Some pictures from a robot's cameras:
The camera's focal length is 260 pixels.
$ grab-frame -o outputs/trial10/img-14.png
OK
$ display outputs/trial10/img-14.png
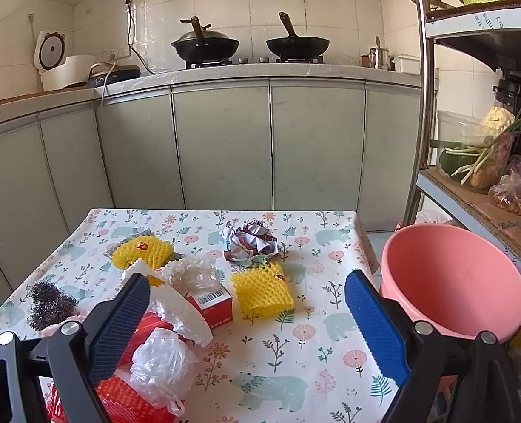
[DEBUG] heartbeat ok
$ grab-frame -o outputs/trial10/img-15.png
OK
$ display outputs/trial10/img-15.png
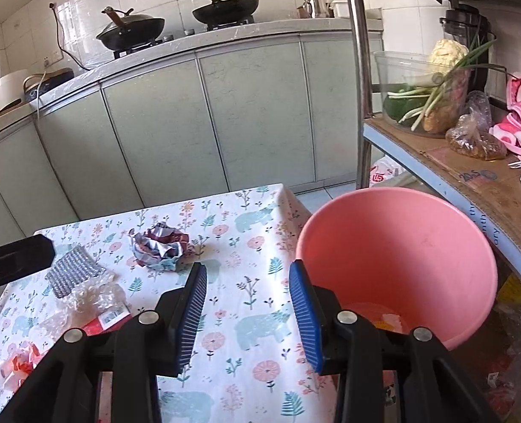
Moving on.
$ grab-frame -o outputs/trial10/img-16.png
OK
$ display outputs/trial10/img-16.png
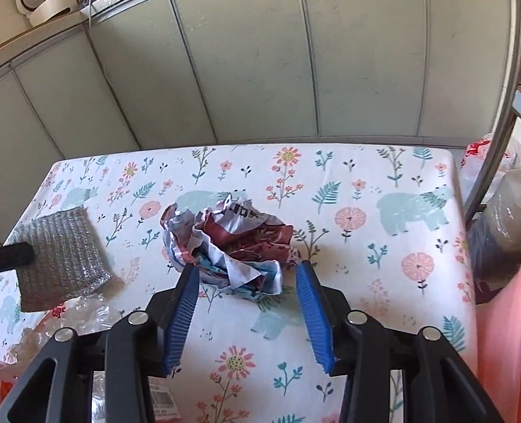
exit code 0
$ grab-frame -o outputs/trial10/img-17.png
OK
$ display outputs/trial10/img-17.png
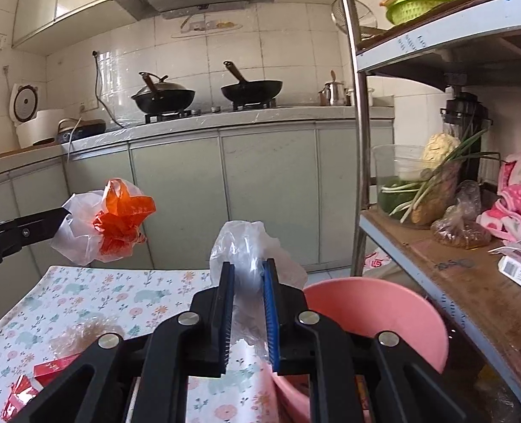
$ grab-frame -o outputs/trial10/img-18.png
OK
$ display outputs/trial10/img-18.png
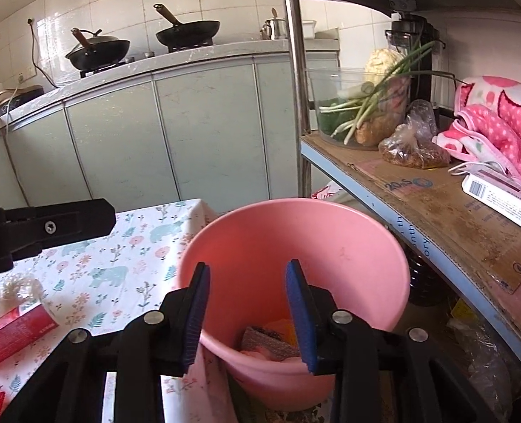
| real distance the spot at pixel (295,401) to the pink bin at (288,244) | 0.210 metres |
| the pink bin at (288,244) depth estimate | 0.353 metres |
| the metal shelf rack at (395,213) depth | 0.330 metres |
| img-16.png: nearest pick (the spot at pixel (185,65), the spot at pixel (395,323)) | the spot at pixel (395,323) |
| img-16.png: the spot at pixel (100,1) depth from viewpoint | 0.559 metres |
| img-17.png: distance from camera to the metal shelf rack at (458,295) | 0.284 metres |
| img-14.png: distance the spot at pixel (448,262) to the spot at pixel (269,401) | 0.348 metres |
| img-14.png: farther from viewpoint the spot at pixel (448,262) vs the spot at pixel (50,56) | the spot at pixel (50,56) |
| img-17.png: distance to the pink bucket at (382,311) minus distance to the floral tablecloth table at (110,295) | -0.065 metres |
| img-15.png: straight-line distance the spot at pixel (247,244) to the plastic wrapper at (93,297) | 0.200 metres |
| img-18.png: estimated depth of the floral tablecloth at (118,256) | 0.331 metres |
